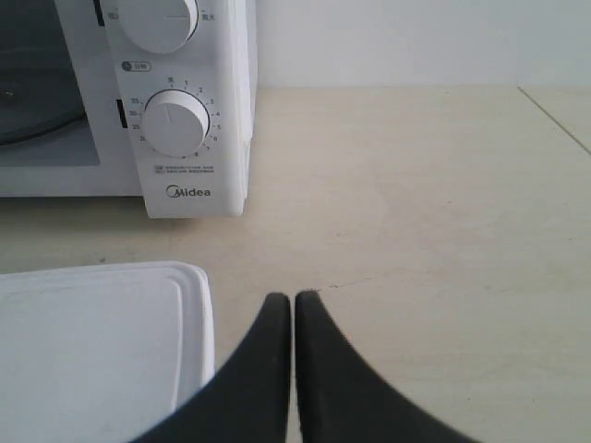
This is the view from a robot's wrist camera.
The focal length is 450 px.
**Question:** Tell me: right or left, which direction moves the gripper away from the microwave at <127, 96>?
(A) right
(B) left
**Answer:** A

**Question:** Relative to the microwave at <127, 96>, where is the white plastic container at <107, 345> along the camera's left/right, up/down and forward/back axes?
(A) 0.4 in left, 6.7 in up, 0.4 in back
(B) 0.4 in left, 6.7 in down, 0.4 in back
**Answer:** B

